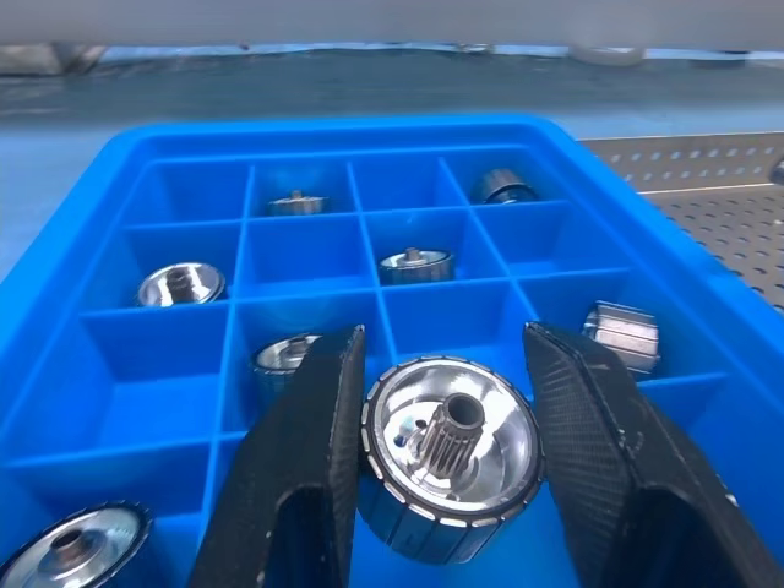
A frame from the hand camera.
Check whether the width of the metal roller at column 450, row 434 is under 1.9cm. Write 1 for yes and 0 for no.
0
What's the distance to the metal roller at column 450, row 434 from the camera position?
Depth: 9.4cm.
